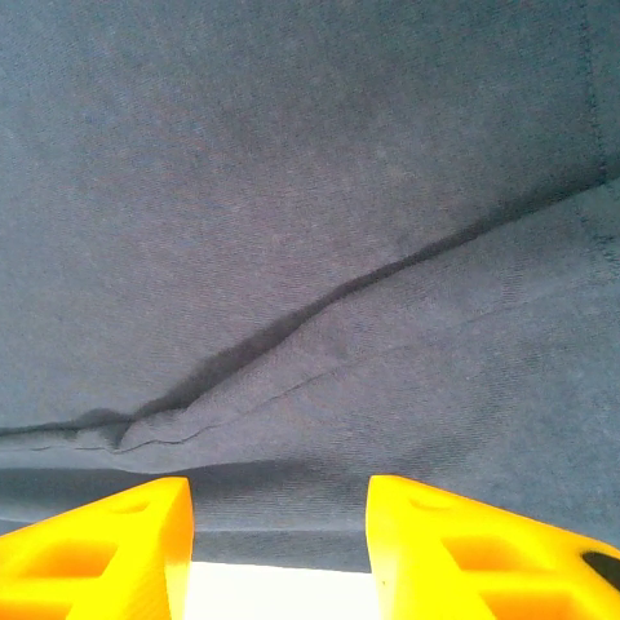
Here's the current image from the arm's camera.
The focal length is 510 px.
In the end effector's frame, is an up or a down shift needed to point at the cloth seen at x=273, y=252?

up

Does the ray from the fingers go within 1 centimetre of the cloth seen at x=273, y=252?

no

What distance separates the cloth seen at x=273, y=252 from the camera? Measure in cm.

~14.9 centimetres

